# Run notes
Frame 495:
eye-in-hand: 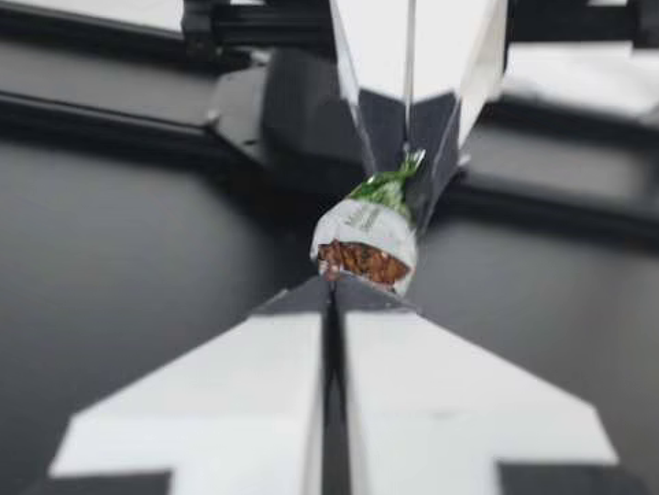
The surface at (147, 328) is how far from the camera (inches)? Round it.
19
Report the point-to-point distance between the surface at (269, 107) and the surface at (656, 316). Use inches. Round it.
12
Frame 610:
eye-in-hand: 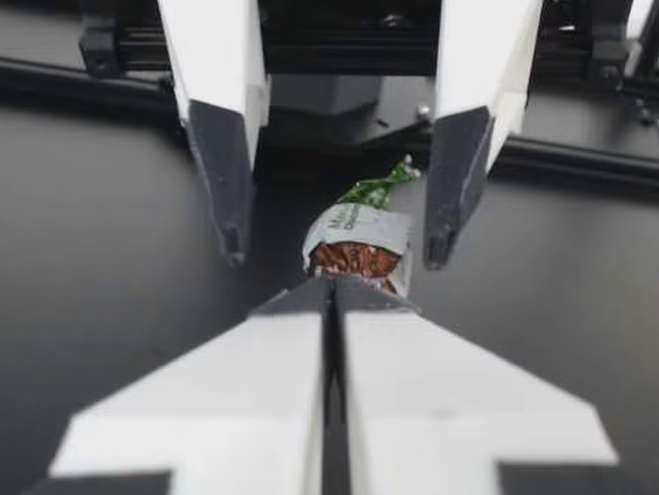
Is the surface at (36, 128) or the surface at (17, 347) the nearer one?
surface at (17, 347)
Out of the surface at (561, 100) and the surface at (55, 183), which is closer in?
surface at (55, 183)
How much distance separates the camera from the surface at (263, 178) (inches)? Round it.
23
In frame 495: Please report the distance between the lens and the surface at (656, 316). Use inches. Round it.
22
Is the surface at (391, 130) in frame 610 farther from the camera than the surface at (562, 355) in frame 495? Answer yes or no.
Yes.
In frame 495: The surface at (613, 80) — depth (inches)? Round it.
33
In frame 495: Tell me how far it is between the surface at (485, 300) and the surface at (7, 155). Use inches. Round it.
13
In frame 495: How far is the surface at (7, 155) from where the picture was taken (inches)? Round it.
24
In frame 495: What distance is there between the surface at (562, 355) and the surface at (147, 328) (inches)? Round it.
10
